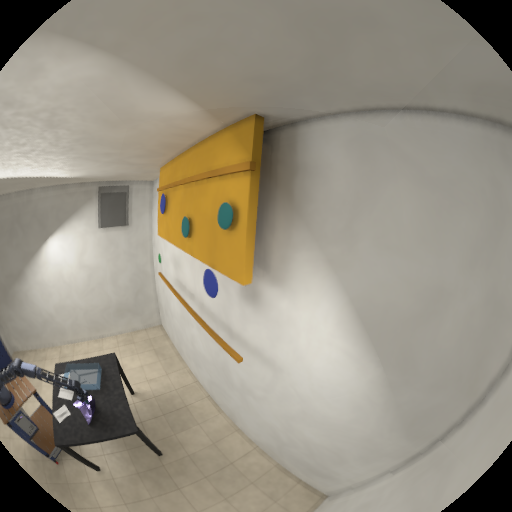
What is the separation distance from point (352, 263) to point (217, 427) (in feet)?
7.13

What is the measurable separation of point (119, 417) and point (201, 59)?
2.04m

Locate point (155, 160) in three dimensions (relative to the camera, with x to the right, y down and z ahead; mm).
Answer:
(-864, -821, 1334)

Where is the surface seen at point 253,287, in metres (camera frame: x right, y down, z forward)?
(-0.013, 0.165, 0.986)

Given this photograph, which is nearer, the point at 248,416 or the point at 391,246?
the point at 391,246

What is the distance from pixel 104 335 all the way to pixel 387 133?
4.10 meters

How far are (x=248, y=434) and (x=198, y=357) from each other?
104.0 cm

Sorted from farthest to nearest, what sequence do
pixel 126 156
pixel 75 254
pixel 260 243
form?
1. pixel 75 254
2. pixel 126 156
3. pixel 260 243

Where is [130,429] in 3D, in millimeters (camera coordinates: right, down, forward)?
(-921, 1273, 749)

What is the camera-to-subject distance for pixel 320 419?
70.9 centimetres

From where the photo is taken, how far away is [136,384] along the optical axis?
176.4 centimetres

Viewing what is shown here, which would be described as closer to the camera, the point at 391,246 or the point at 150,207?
the point at 391,246

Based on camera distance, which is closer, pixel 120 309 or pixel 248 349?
pixel 248 349

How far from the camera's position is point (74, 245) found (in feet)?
6.22

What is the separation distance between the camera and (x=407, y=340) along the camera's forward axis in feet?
1.44

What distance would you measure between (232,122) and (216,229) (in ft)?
1.70

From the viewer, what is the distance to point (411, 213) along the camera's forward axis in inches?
16.34

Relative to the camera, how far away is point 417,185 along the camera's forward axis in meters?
0.38

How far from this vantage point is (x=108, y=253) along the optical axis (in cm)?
231.8

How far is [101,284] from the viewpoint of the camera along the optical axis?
2305 mm

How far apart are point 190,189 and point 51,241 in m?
2.62

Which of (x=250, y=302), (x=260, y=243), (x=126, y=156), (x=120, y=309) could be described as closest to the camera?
(x=260, y=243)

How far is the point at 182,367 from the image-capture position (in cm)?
228.2
